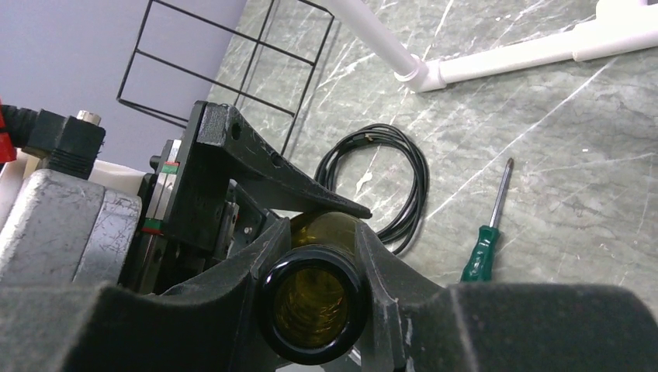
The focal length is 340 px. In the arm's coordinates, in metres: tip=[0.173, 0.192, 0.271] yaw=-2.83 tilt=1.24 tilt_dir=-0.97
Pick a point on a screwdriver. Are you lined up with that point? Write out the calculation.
Screwdriver: pixel (476, 273)
Where the gripper would land if lowered vertically: (322, 226)
Error right in the image ≈ -0.012 m, after correcting for the viewing angle (in raw pixels, the point is right of the landing spot)
Error up in the image ≈ -0.019 m
Image right, in the arm's axes = (cos(yaw), sin(yaw)) = (cos(-2.83), sin(-2.83)) = (-0.952, -0.307)
Image up, in the arm's axes = (-sin(yaw), cos(yaw)) = (0.307, -0.952)
Move = error right × image right + error up × image up = -0.012 × (-0.952, -0.307) + (-0.019) × (0.307, -0.952) = (0.006, 0.022) m
Goal = tip + move = (0.173, 0.192) + (0.006, 0.022) = (0.179, 0.214) m
Distance to move = √(0.006² + 0.022²) = 0.023 m
Lined up (within 0.02 m)? 0.023 ≥ 0.02, so no
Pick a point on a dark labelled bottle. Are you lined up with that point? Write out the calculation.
Dark labelled bottle: pixel (313, 296)
Where the gripper would land if lowered vertically: (322, 226)
Error right in the image ≈ 0.026 m, after correcting for the viewing angle (in raw pixels, the point is left of the landing spot)
Error up in the image ≈ -0.028 m
Image right, in the arm's axes = (cos(yaw), sin(yaw)) = (cos(-2.83), sin(-2.83)) = (-0.952, -0.307)
Image up, in the arm's axes = (-sin(yaw), cos(yaw)) = (0.307, -0.952)
Move = error right × image right + error up × image up = 0.026 × (-0.952, -0.307) + (-0.028) × (0.307, -0.952) = (-0.033, 0.019) m
Goal = tip + move = (0.173, 0.192) + (-0.033, 0.019) = (0.140, 0.211) m
Distance to move = √((-0.033)² + 0.019²) = 0.038 m
Lined up (within 0.02 m)? 0.038 ≥ 0.02, so no
